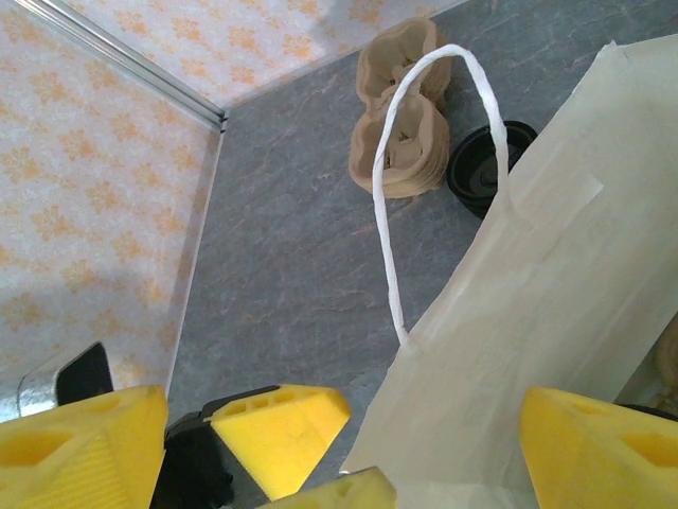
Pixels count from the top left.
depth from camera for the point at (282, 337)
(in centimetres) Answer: Roughly 57.5 cm
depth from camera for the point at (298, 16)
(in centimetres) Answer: Roughly 64.7 cm
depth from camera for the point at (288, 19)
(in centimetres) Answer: Roughly 65.3 cm
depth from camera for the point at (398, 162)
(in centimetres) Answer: Roughly 48.9 cm
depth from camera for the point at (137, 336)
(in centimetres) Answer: Roughly 75.2 cm
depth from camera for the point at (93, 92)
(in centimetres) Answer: Roughly 72.6 cm
